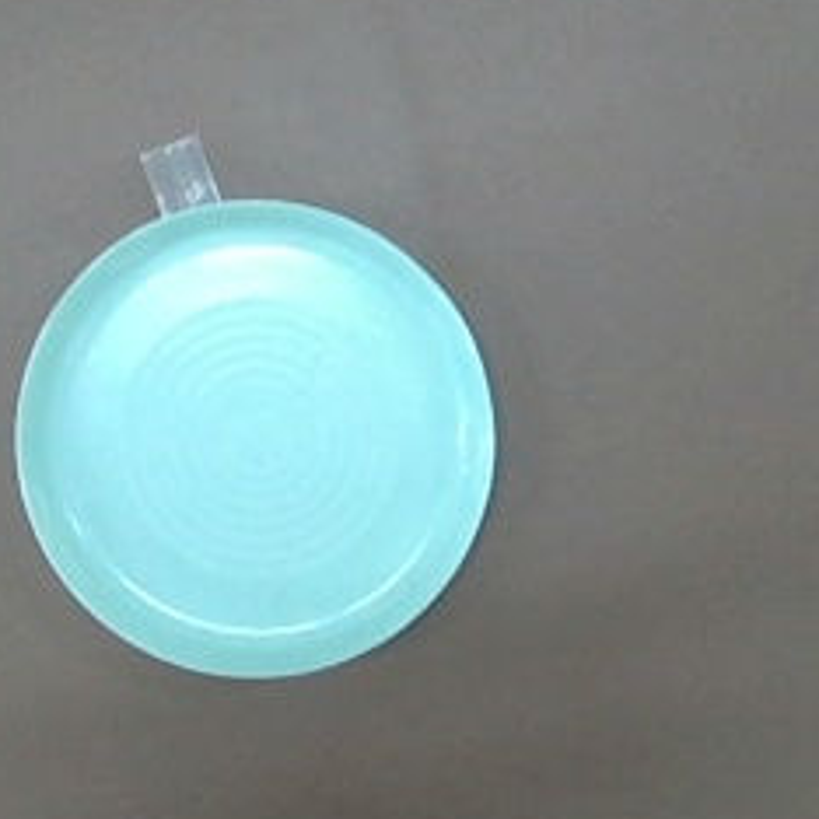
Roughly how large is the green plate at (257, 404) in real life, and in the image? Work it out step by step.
Actual span ≈ 18.4 cm
Edges: (255, 201), (255, 677)
Apparent span = 677 - 201 = 476 px
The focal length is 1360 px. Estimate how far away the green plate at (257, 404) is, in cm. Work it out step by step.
Distance from the camera = focal length * actual span / apparent span = 1360 * 18.4 / 476 = 52.6 cm
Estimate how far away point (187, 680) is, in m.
0.542
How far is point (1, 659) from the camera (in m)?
0.543
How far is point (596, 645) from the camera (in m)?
0.536
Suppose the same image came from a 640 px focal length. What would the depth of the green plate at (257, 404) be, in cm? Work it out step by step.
Distance from the camera = focal length * actual span / apparent span = 640 * 18.4 / 476 = 24.7 cm
